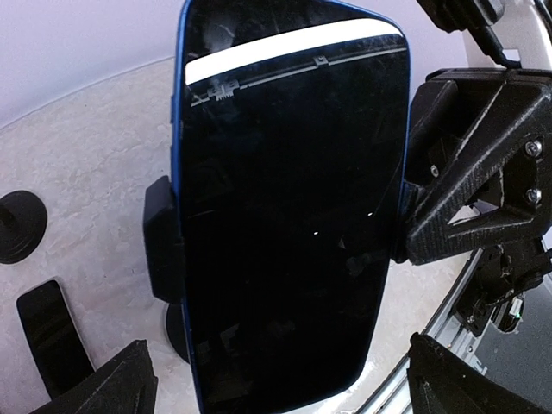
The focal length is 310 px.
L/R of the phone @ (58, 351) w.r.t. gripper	Left.
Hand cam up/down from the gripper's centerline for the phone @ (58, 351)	Down.
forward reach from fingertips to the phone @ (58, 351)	9.5 centimeters.
